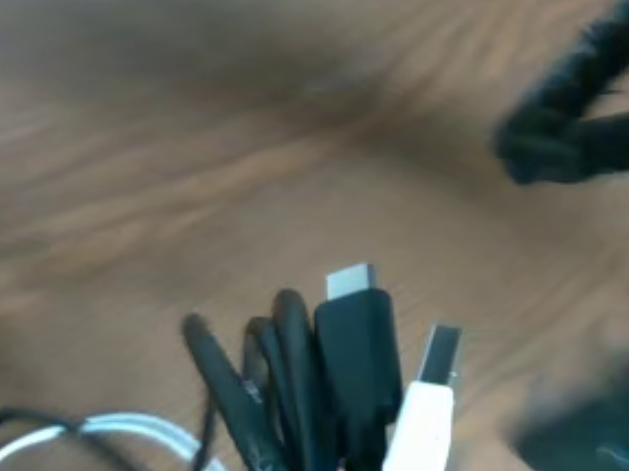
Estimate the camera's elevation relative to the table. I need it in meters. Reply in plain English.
It's 0.314 m up.
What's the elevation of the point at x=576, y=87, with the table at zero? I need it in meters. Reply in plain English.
Its height is 0.242 m.
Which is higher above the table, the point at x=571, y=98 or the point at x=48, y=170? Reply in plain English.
The point at x=571, y=98 is higher.
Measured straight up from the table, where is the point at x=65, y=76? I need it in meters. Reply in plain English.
Its height is 0.000 m.
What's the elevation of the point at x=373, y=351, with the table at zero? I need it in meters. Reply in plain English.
Its height is 0.237 m.
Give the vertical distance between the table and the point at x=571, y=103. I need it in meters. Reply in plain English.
It's 0.239 m up.
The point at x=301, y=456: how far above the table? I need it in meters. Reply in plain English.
Its height is 0.232 m.
